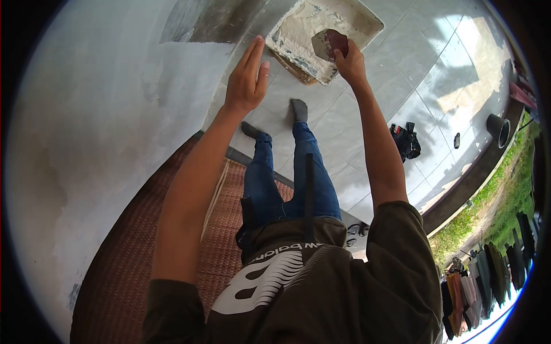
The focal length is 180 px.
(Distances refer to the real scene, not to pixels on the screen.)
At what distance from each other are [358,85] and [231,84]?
0.861 feet

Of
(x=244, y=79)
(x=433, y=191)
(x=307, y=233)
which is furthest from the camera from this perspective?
(x=433, y=191)

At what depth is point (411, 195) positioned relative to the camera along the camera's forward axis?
140.4 centimetres

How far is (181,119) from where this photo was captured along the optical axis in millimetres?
828

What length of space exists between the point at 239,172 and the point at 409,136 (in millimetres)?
1386

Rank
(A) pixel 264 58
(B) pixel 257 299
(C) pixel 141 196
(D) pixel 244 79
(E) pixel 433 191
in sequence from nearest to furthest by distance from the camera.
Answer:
1. (B) pixel 257 299
2. (D) pixel 244 79
3. (C) pixel 141 196
4. (A) pixel 264 58
5. (E) pixel 433 191

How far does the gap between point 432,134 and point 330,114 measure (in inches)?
40.80

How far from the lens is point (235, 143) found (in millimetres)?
1296

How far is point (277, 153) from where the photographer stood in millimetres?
1350

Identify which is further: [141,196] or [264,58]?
[264,58]

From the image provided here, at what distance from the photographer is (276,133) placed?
1278 mm

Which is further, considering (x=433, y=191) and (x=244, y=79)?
(x=433, y=191)

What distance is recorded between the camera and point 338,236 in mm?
439

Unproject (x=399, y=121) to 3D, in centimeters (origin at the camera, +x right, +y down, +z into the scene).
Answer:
(93.1, -40.9, 102.9)

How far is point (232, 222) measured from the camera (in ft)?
3.441

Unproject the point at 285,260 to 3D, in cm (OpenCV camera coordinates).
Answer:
(1.9, 15.5, 29.9)

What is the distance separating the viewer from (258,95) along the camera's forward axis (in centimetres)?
30.3

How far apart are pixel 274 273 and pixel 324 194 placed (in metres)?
0.340

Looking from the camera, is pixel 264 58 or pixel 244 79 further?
pixel 264 58

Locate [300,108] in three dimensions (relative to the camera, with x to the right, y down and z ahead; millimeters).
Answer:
(161, -435, 1060)

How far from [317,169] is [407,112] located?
106.1 cm

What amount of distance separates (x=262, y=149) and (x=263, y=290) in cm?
90.5

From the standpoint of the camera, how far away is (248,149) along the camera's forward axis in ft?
4.220
